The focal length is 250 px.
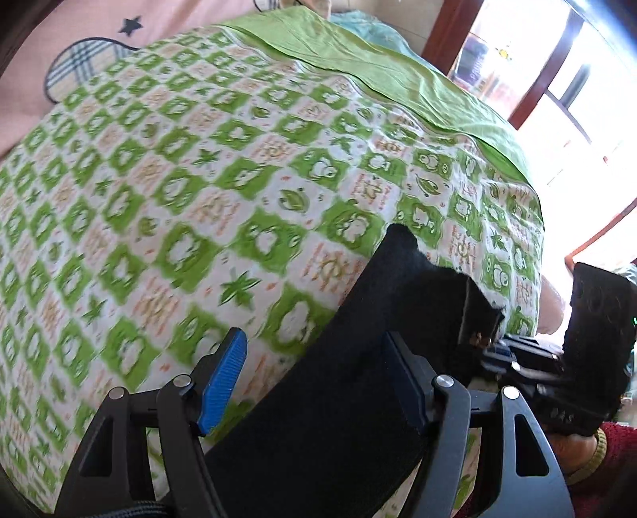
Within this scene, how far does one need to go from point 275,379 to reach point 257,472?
6.1 centimetres

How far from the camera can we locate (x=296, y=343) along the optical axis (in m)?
0.143

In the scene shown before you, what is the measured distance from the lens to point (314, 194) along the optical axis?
184 mm

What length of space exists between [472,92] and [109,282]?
246.5 cm

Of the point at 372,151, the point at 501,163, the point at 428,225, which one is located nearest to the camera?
the point at 428,225

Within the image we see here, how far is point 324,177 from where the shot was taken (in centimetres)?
19.2

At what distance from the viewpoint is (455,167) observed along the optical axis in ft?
0.702

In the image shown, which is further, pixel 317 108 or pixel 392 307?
pixel 317 108

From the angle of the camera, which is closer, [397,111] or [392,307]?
[392,307]

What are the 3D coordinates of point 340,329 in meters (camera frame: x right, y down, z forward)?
(0.015, 0.034, 0.130)

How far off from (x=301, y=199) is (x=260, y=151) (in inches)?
2.55

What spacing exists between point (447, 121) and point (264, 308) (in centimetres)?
37.3

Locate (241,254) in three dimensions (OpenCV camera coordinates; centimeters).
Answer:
(-4.8, -0.9, 16.0)

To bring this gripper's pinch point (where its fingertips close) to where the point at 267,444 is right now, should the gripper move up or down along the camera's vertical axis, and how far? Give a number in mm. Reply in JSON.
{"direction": "down", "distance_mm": 62}

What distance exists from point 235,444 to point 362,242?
15.5 centimetres

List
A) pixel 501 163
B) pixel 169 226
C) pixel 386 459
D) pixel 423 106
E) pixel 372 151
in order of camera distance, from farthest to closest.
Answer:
pixel 423 106, pixel 501 163, pixel 372 151, pixel 169 226, pixel 386 459

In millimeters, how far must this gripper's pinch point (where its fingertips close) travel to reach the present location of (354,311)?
26

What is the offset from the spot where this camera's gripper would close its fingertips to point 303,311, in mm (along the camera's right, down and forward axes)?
(-6, -8, 19)

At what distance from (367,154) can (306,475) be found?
259mm

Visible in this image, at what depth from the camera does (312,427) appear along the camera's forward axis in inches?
4.50

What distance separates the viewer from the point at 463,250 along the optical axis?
182 millimetres

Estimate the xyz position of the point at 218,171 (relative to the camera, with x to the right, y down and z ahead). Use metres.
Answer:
(-0.080, -0.080, 0.184)

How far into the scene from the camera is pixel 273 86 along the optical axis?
24.0 centimetres

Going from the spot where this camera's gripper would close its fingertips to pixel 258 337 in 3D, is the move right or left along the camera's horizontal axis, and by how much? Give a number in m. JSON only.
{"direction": "left", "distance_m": 0.033}

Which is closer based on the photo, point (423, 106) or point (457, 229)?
point (457, 229)

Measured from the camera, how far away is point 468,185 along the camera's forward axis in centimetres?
21.3

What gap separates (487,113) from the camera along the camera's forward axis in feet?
1.120
